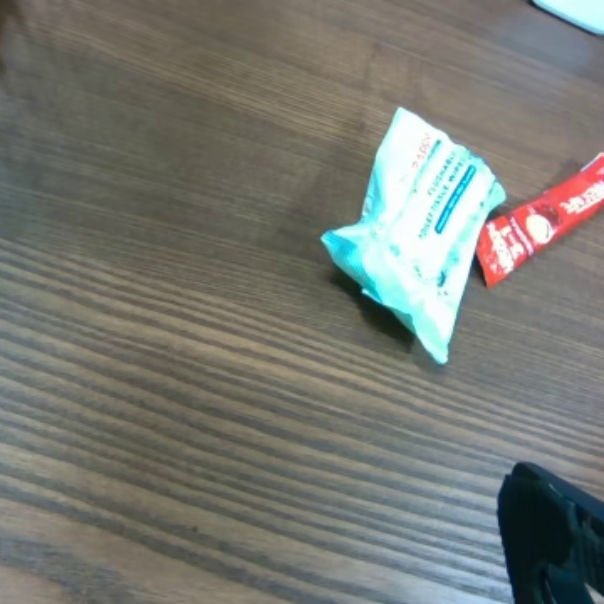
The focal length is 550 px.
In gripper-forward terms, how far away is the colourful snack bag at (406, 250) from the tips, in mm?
172
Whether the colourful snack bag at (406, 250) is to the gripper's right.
Yes
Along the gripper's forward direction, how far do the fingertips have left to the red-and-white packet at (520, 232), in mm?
226
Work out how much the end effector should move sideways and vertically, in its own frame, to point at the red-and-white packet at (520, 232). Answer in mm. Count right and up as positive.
171, -28
